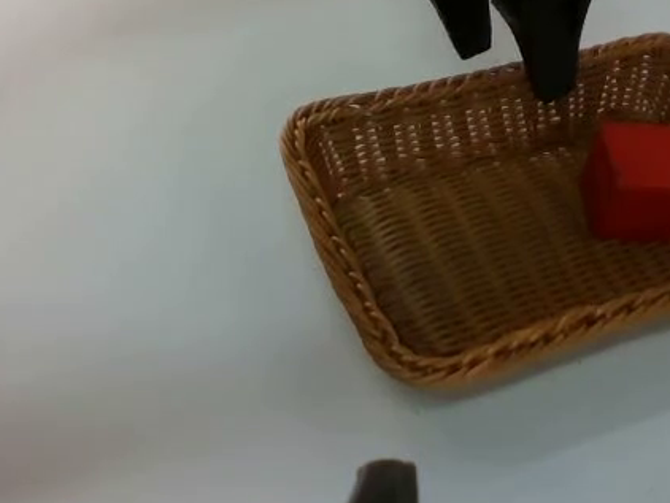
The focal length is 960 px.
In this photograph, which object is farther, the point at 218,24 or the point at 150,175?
the point at 218,24

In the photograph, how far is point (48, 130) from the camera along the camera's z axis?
62.6 centimetres

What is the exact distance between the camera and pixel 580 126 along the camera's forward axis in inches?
24.94

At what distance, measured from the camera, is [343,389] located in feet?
1.734

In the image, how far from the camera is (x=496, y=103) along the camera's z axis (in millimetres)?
598

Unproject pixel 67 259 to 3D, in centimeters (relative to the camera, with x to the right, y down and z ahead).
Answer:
(-15.3, 0.5, 56.8)

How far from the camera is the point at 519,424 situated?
52.3 centimetres

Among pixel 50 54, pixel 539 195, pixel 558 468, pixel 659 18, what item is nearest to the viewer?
pixel 558 468

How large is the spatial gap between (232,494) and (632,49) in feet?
1.214

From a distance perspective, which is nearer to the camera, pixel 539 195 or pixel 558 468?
pixel 558 468

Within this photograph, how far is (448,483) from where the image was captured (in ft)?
1.638

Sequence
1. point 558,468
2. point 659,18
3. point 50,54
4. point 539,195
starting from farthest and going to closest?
point 659,18 → point 50,54 → point 539,195 → point 558,468

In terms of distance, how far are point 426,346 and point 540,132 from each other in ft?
0.592

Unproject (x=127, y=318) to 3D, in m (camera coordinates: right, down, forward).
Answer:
(-0.115, 0.037, 0.547)

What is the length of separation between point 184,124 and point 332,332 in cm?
18.4

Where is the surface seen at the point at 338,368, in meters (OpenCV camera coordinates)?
(0.002, 0.065, 0.537)

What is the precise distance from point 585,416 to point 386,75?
0.283 metres

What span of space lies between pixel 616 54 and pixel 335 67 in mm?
193

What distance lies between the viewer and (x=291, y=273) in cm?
57.3

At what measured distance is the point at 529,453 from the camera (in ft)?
1.683

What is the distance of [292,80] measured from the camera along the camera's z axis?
67.2 centimetres

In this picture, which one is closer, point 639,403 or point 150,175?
point 639,403

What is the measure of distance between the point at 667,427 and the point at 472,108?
0.724 ft
